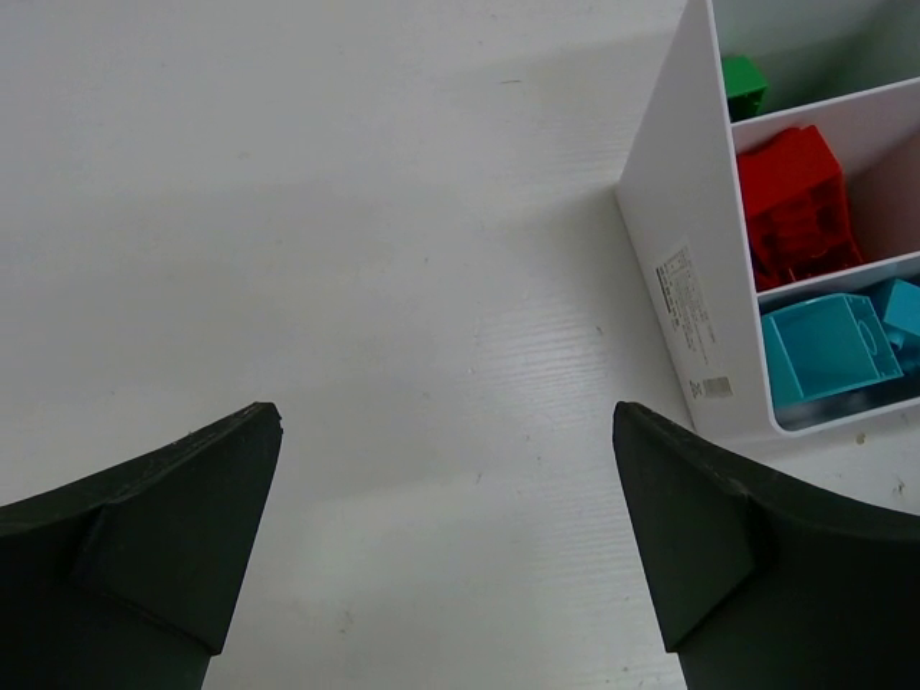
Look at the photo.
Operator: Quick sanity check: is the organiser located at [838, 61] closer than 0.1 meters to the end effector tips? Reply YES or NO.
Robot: NO
